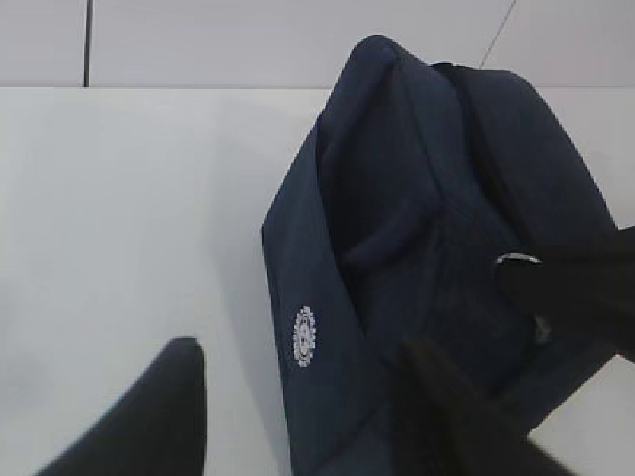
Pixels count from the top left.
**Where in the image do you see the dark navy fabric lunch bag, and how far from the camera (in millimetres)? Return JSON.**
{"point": [404, 239], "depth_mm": 328}

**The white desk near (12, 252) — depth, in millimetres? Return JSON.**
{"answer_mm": 456}

